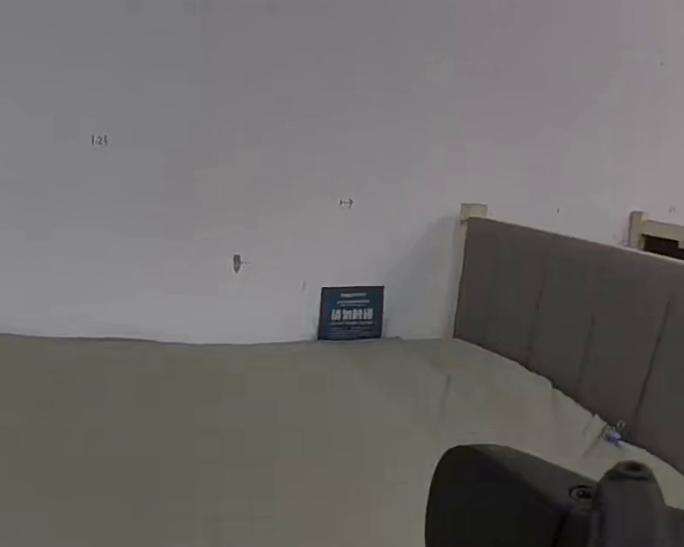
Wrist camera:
ok so the spot at (157, 447) and the spot at (248, 33), which one is further away from the camera in this shot
Answer in a sentence.

It would be the spot at (248, 33).

From the camera, how far is the spot at (132, 131)? Tell me briefly.

101.7 cm or so.

Depth check: is the spot at (378, 302) in front of the spot at (210, 200) from the camera's point of view?

No.

